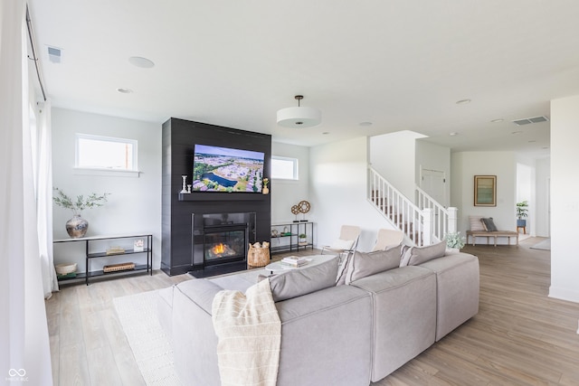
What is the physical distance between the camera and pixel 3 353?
3.28ft

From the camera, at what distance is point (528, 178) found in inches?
400

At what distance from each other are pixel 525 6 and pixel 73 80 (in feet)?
14.7

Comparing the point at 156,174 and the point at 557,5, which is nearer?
the point at 557,5

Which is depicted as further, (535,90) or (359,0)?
(535,90)

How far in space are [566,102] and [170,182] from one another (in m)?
6.03

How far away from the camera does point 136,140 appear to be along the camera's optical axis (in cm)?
516

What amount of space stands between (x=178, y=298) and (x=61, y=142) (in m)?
4.07

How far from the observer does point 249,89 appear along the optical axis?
143 inches

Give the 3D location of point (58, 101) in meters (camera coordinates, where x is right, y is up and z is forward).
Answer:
(-3.39, 1.34, 4.19)

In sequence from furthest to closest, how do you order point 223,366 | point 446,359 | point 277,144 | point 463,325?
point 277,144
point 463,325
point 446,359
point 223,366

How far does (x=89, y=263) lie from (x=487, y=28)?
5981 mm

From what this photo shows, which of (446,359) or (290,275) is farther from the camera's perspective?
(446,359)

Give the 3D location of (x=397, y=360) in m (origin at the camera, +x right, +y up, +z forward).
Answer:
(0.83, -1.28, 2.19)

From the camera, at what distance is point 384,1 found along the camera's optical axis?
1985mm

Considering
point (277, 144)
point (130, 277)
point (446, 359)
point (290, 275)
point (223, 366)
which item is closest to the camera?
point (223, 366)

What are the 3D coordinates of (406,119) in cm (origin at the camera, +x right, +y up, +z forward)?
(204, 128, 498)

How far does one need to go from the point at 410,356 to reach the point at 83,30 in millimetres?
3770

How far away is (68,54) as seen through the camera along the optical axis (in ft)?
9.11

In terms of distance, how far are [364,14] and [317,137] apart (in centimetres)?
443

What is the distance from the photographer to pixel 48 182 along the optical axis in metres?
3.90

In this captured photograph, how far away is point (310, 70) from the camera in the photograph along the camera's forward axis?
3090 mm

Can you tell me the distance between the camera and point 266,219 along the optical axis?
624cm
